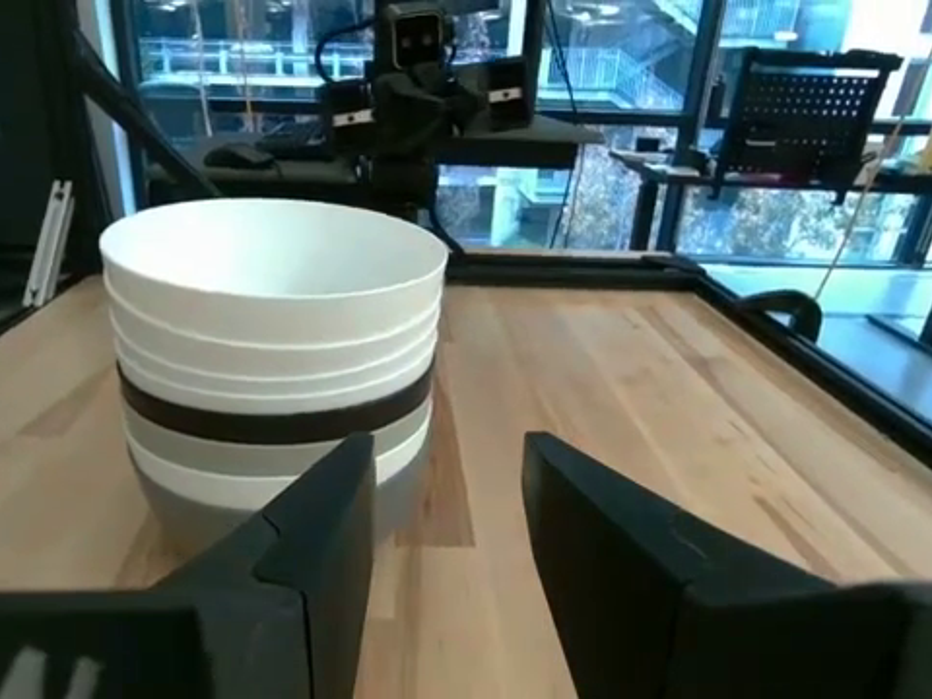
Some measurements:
How far off is the top white bowl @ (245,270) from the hand's fingertips? No need to be exact. -> 27 cm
